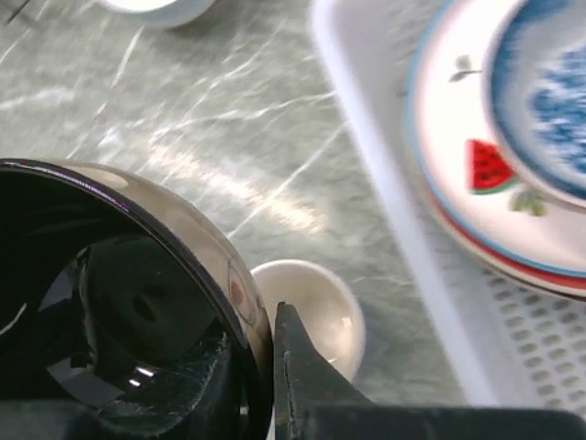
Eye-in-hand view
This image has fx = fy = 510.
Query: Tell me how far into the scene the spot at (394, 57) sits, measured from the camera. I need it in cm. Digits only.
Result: 36.5
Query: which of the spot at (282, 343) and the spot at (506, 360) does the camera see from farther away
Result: spot at (506, 360)
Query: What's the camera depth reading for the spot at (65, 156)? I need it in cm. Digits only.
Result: 44.7
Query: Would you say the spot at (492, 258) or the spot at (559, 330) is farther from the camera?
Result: spot at (559, 330)
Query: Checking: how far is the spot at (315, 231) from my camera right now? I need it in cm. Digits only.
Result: 38.6
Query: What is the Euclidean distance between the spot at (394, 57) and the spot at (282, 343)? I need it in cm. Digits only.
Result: 30.3
